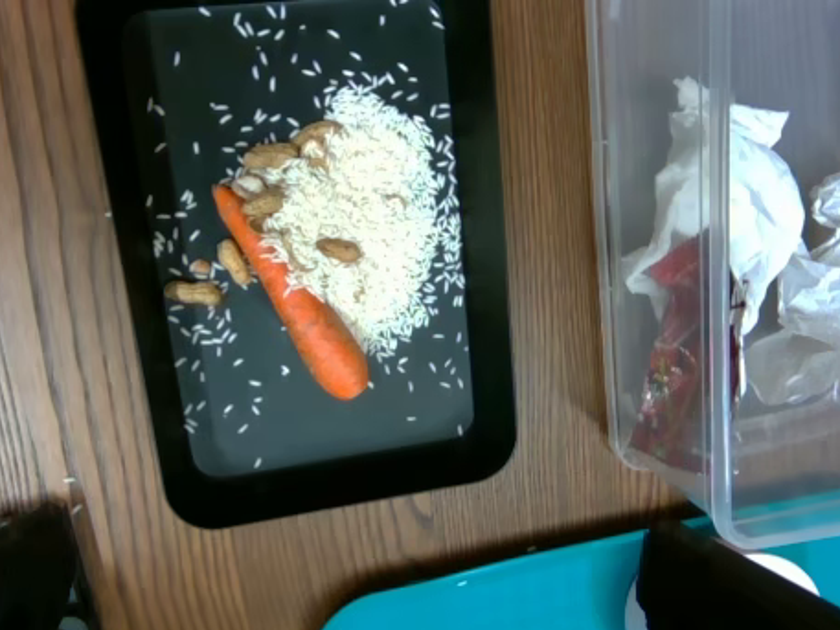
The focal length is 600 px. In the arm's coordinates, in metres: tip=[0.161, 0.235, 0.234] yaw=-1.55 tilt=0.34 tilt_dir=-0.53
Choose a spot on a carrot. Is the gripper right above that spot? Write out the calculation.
Carrot: pixel (329, 351)
Spot straight below the gripper: (278, 323)
Offset right in the picture ~ 0.025 m
Offset up in the picture ~ -0.012 m
Picture right, in the arm's axes = (cos(yaw), sin(yaw)) = (cos(-1.55), sin(-1.55)) = (0.021, -1.000)
Picture up, in the arm's axes = (-sin(yaw), cos(yaw)) = (1.000, 0.021)
Move = offset right * picture right + offset up * picture up = 0.025 * (0.021, -1.000) + (-0.012) * (1.000, 0.021) = (-0.011, -0.025) m
New position = tip + move = (0.161, 0.235) + (-0.011, -0.025) = (0.150, 0.210) m
Length of the move = sqrt((-0.011)**2 + (-0.025)**2) = 0.027 m
Lined up (within 0.02 m)? 0.027 >= 0.02, so no
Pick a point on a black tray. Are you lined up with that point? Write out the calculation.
Black tray: pixel (326, 452)
Spot straight below the gripper: (278, 323)
Offset right in the picture ~ 0.026 m
Offset up in the picture ~ -0.076 m
Picture right, in the arm's axes = (cos(yaw), sin(yaw)) = (cos(-1.55), sin(-1.55)) = (0.021, -1.000)
Picture up, in the arm's axes = (-sin(yaw), cos(yaw)) = (1.000, 0.021)
Move = offset right * picture right + offset up * picture up = 0.026 * (0.021, -1.000) + (-0.076) * (1.000, 0.021) = (-0.075, -0.028) m
New position = tip + move = (0.161, 0.235) + (-0.075, -0.028) = (0.086, 0.207) m
Length of the move = sqrt((-0.075)**2 + (-0.028)**2) = 0.080 m
Lined up (within 0.02 m)? 0.080 >= 0.02, so no
